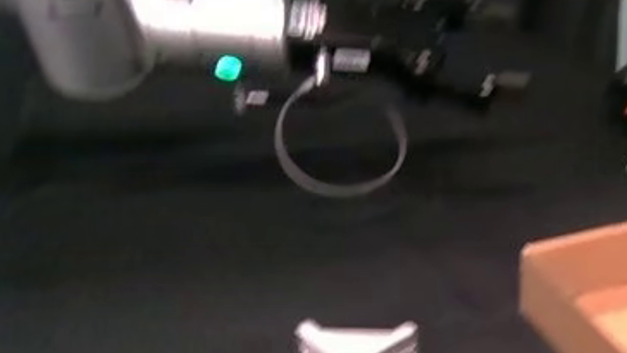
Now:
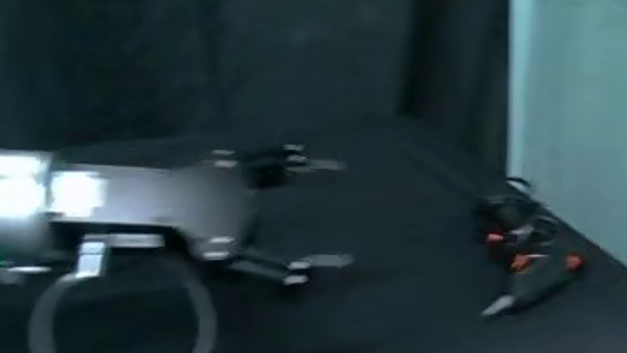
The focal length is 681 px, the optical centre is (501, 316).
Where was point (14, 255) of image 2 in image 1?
[256, 72]
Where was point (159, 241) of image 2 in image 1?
[366, 65]
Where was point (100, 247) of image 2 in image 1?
[327, 59]
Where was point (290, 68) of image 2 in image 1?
out of view
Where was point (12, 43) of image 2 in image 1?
out of view
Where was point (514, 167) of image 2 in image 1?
hidden
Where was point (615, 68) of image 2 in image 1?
out of view
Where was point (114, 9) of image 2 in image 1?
out of view
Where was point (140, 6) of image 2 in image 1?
out of view
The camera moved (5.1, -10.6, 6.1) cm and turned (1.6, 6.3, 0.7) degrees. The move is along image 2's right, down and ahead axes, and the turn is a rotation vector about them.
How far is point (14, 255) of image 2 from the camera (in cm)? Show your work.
Same point in image 1: (256, 72)
Lens distortion: too large to triangulate
Estimated depth ≈ 33.7 cm
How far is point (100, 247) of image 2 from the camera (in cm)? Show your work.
Same point in image 1: (327, 59)
Lens distortion: small
Corrected for the turn = (327, 59) rotated by (-1.6, -6.3, -0.7) degrees = (244, 75)
Shift in y = 75 - 247 = -172 px
Pixels from centre = 75 - 316 = -241 px
Depth = (focal length * move down - pixels from centre * move ahead) / shift = (681 * (-10.6) - (-241) * 6.1) / (-172) = (-7218.6 - (-1470.1)) / (-172) = -5748.5 / (-172) = 33.4 cm
